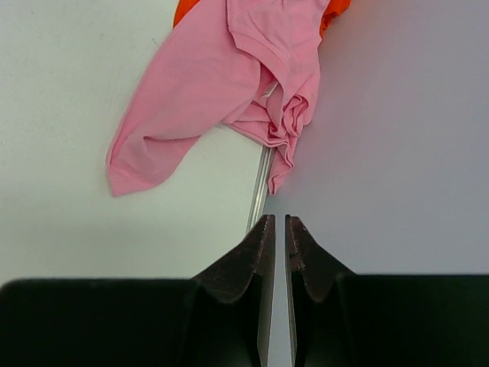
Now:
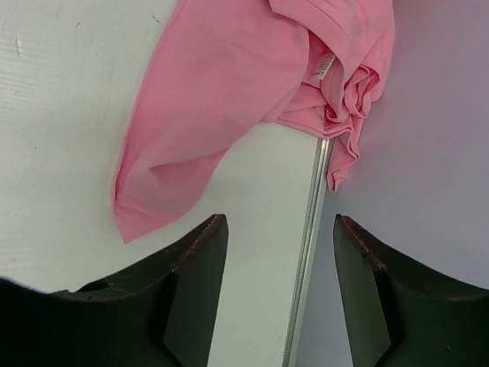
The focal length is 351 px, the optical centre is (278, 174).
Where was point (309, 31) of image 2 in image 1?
[261, 63]
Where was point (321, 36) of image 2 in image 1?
[269, 67]
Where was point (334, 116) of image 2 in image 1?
[275, 130]
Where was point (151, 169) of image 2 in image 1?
[143, 138]
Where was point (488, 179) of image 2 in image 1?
[380, 174]
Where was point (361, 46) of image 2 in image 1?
[296, 80]
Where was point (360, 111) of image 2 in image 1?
[294, 130]
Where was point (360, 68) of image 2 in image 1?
[295, 97]
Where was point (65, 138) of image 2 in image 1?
[80, 111]
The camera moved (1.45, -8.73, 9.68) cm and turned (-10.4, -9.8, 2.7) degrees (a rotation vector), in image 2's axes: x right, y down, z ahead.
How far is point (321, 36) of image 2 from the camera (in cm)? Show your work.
In image 1: (269, 67)
Lens distortion: small
Without the rotation = (269, 67) rotated by (10.4, 9.8, -2.7) degrees = (324, -10)
Parallax in y = -10 - 36 = -46 px
Pixels from centre = -10 - 174 = -184 px
Depth = (focal length * move down - pixels from centre * move ahead) / parallax = (351 * (-8.73) - (-184) * 9.68) / (-46) = (-3064.23 - (-1781.12)) / (-46) = -1283.11 / (-46) = 27.9 cm
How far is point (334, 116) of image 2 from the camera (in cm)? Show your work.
In image 1: (275, 130)
Lens distortion: small
Without the rotation = (275, 130) rotated by (10.4, 9.8, -2.7) degrees = (333, 61)
Parallax in y = 61 - 116 = -55 px
Pixels from centre = 61 - 174 = -113 px
Depth = (focal length * move down - pixels from centre * move ahead) / parallax = (351 * (-8.73) - (-113) * 9.68) / (-55) = (-3064.23 - (-1093.84)) / (-55) = -1970.39 / (-55) = 35.8 cm
